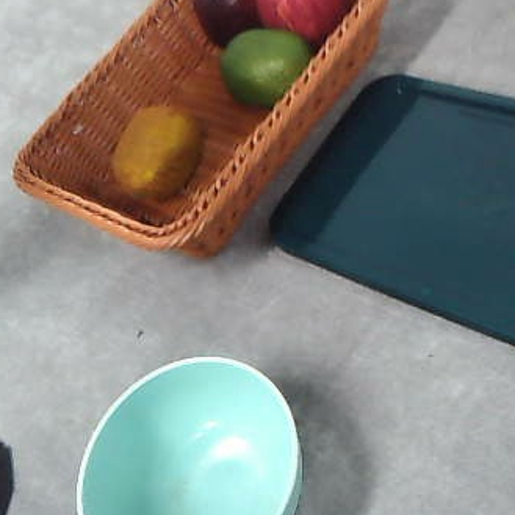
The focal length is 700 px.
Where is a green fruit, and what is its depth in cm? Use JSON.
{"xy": [262, 63], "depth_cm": 49.9}
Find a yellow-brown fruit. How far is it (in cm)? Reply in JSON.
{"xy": [157, 152], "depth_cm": 49.3}
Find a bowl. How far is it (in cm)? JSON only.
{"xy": [191, 473], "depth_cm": 40.9}
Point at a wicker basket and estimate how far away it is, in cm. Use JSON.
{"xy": [72, 171], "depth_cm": 55.8}
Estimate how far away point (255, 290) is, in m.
0.471
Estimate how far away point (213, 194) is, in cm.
44.3
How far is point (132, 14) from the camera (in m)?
0.702
